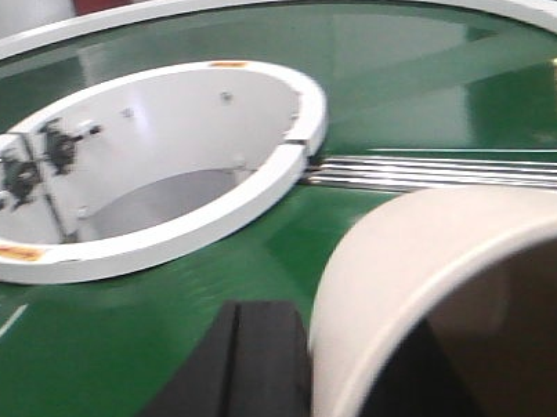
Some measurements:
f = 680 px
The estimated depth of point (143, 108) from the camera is 4.4 ft.
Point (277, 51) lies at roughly 4.7 ft from the camera.
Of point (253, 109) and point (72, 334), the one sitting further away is point (253, 109).
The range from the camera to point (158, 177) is 4.6 ft.
